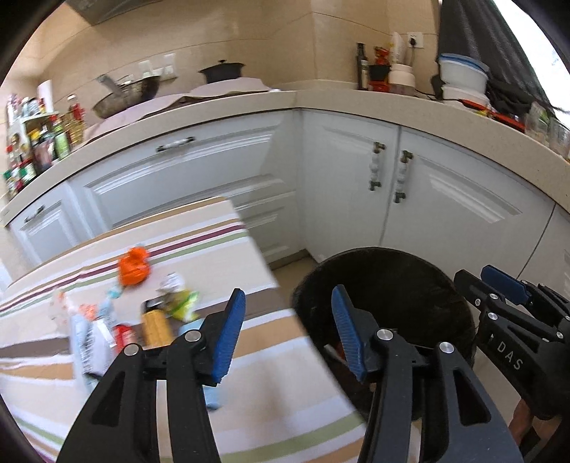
* **depth of the striped table near (270, 384) (inches):** 5.3
* **point (152, 357) vs the worktop near (409, 110) closest:** point (152, 357)
* **camera proximity point (342, 398) vs point (319, 269):** point (342, 398)
* **distance to point (139, 95) minus distance to point (173, 219) (inches):** 7.5
* **the striped table near (270, 384) distance from the worktop near (409, 110) (inches):** 17.5
* **nearest to cam (point (287, 303)|point (326, 397)):** point (326, 397)
